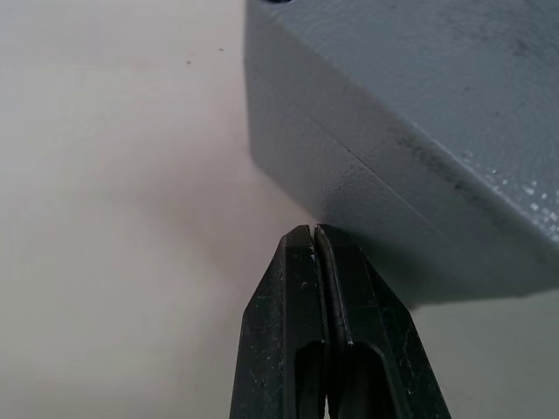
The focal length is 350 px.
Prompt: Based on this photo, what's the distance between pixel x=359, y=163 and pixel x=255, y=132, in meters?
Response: 0.034m

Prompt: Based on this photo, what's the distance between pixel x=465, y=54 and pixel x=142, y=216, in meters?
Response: 0.089m

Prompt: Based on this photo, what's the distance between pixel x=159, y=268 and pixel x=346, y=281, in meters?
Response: 0.055m

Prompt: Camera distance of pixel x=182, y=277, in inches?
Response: 3.8in

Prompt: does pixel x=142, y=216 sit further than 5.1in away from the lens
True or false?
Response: False

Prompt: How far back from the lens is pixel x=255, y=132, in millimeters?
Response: 88mm

